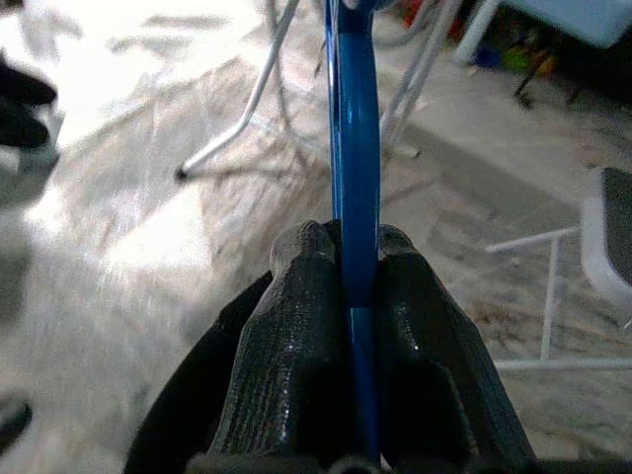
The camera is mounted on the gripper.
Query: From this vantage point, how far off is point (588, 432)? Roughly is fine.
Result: 884 millimetres or so.
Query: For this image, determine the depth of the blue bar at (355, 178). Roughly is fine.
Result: Roughly 70 millimetres from the viewpoint.
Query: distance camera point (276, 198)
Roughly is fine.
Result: Its depth is about 1075 millimetres.
